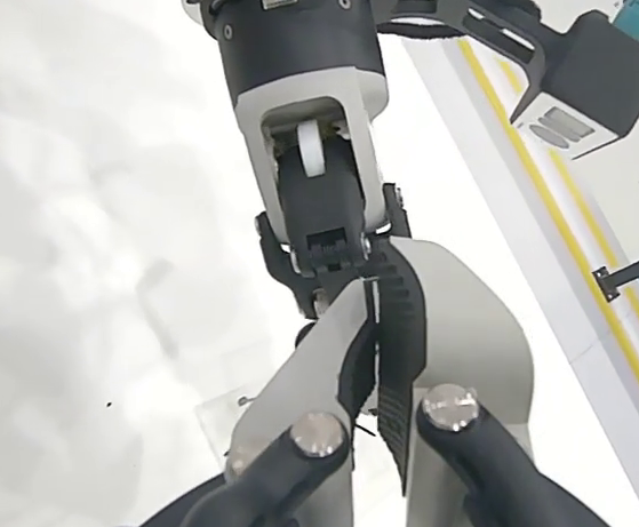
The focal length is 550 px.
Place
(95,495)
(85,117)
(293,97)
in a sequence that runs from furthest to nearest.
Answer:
(85,117)
(95,495)
(293,97)

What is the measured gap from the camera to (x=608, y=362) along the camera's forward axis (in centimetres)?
173.1

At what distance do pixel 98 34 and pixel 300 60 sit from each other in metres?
0.231

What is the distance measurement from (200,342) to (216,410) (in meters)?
0.038

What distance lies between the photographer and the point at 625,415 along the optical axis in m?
1.682

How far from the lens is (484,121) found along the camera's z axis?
1801 mm

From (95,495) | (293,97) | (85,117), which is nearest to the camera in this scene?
(293,97)

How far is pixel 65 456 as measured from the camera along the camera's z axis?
26.7 cm

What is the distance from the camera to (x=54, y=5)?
0.359 metres

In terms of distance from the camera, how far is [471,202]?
0.547 metres

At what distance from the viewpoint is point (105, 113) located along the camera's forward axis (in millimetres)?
349

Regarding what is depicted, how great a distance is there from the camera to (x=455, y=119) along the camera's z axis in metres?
1.690

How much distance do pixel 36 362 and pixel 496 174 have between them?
5.340 ft

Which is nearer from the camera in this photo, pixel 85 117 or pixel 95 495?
pixel 95 495

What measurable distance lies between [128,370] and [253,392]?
2.73 inches

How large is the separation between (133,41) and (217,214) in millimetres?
130

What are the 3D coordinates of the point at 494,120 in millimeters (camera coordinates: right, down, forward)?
(591, -470, 1836)

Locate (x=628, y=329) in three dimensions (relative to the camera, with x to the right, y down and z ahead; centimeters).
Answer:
(104.1, 24.6, 177.1)

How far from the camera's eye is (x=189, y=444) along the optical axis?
11.76 inches

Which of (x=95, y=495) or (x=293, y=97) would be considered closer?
(x=293, y=97)

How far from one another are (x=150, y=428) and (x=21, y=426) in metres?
0.056

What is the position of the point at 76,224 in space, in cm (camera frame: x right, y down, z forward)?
(-12.7, -1.8, 31.2)
